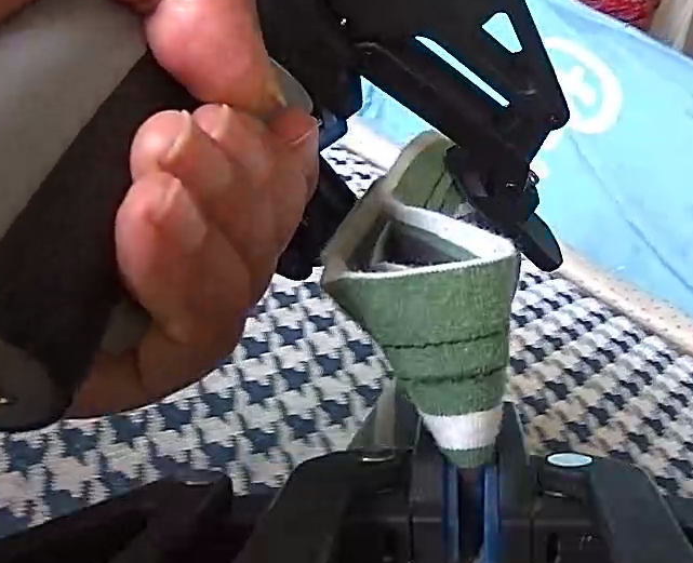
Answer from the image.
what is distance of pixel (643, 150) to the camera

I'd say 53.5 cm.

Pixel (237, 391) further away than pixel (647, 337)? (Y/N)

N

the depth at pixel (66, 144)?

It's 11.4 cm away.

